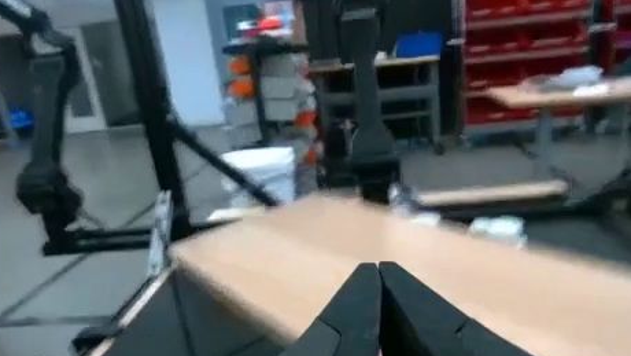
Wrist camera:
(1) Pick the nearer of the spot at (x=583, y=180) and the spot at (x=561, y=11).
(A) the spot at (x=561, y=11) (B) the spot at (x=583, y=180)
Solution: B
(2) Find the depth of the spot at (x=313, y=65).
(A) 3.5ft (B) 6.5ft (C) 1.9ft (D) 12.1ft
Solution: D
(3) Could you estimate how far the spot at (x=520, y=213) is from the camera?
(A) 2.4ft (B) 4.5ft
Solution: A
